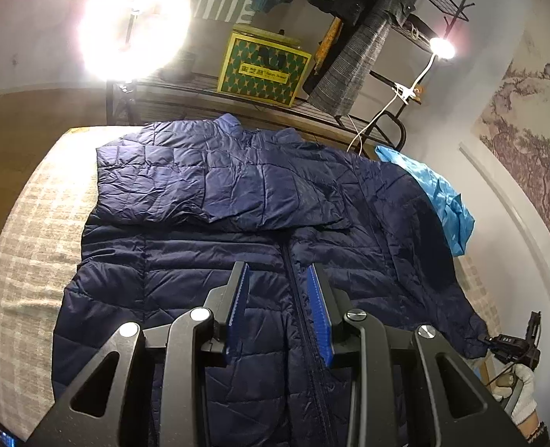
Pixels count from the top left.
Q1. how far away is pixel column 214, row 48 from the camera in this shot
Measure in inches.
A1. Estimated at 32.8 inches.

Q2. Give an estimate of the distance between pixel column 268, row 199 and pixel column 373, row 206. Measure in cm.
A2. That's roughly 23.3 centimetres.

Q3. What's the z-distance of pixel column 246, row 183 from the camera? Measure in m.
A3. 0.403 metres from the camera.

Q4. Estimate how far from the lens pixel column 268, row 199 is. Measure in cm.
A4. Depth: 39.1 centimetres.

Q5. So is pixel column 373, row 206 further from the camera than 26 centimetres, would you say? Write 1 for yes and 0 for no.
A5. 1

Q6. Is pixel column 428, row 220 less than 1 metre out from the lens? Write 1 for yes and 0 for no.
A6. 1

